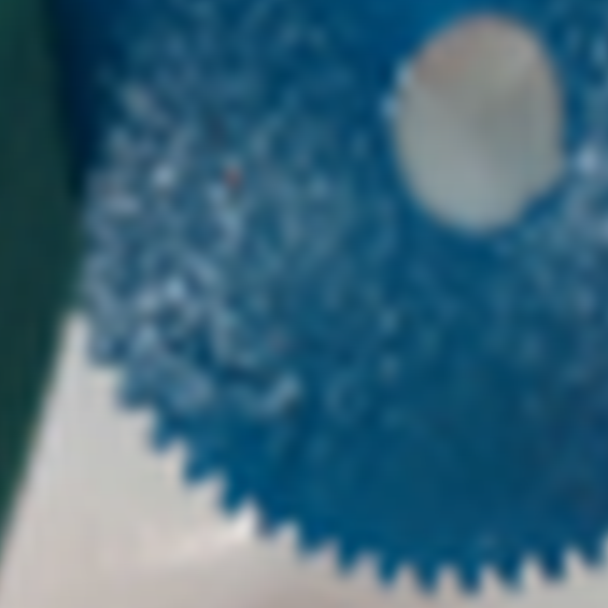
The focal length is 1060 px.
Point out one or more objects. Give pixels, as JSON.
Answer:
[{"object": "blue gear", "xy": [459, 134]}]

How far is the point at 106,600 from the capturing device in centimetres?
38.5

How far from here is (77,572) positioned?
0.382m

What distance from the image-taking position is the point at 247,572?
373 mm

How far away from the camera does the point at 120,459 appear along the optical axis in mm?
363

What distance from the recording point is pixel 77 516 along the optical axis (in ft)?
1.223

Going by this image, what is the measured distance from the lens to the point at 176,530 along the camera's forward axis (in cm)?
37.1

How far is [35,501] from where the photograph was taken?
1.225 feet

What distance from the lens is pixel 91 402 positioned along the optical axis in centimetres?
35.7
